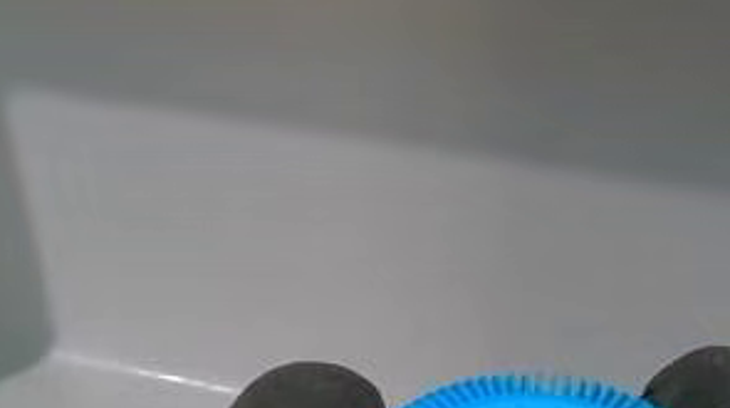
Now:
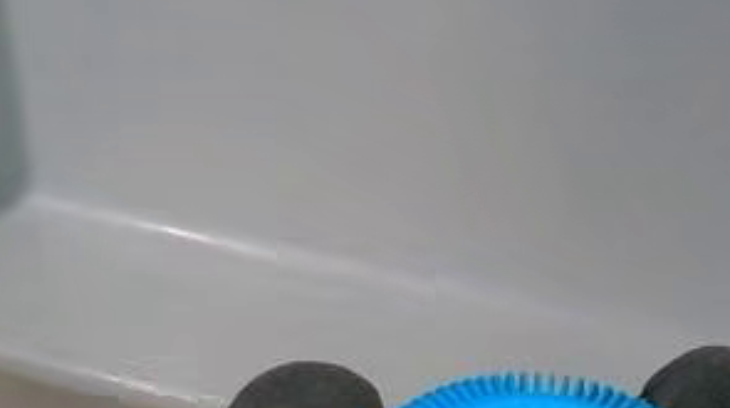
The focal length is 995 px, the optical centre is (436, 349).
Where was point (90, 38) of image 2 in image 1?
[97, 234]
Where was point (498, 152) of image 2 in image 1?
[425, 321]
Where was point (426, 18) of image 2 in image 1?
[359, 225]
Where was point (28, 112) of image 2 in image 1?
[51, 287]
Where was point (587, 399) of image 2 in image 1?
on the gripper
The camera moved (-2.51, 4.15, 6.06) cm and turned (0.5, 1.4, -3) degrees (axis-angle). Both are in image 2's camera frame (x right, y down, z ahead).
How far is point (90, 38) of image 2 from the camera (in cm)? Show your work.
Match in image 1: (97, 234)
Lens distortion: small
With the camera's turn undone = (97, 234) rotated by (-0.5, -1.4, 3) degrees = (76, 223)
Parallax in y = 223 - 38 = 185 px
Pixels from centre = 223 - 349 = -126 px
Depth = (focal length × move down - pixels from centre × move ahead) / parallax = (995 × 4.15 - (-126) × 6.06) / 185 = (4129.25 - (-763.56)) / 185 = 4892.81 / 185 = 26.4 cm
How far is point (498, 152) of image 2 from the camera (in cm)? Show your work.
Match in image 1: (425, 321)
Lens distortion: small
With the camera's turn undone = (425, 321) rotated by (-0.5, -1.4, 3) degrees = (402, 328)
Parallax in y = 328 - 152 = 176 px
Pixels from centre = 328 - 349 = -21 px
Depth = (focal length × move down - pixels from centre × move ahead) / parallax = (995 × 4.15 - (-21) × 6.06) / 176 = (4129.25 - (-127.26)) / 176 = 4256.51 / 176 = 24.2 cm
